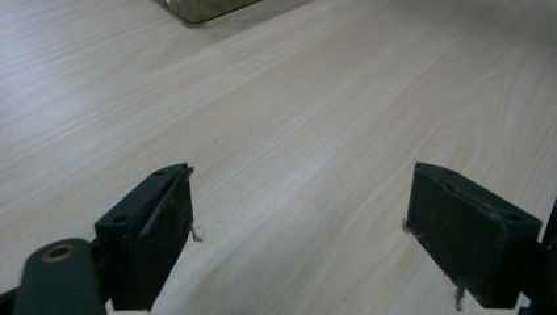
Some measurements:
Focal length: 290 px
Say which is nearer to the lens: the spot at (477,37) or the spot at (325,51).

spot at (325,51)

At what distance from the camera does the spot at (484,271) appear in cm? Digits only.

6.7

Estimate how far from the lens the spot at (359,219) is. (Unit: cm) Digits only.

14.7

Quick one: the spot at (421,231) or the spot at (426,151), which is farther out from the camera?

spot at (426,151)

